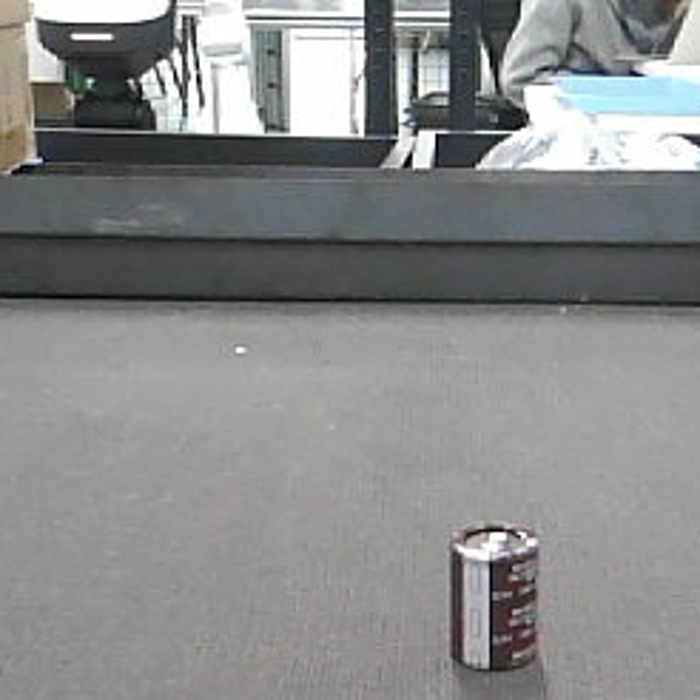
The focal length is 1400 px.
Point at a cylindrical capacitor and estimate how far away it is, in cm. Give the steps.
Position in the image: (493, 556)
Edges: (493, 525), (493, 670)
Span in the image = 670 − 525 = 145 px
True span ≈ 4.8 cm
Distance = focal length × true span ÷ span in the image = 1400 × 4.8 ÷ 145 = 46.3 cm
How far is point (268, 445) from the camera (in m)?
0.667
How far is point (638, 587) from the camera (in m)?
0.528
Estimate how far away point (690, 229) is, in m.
0.879
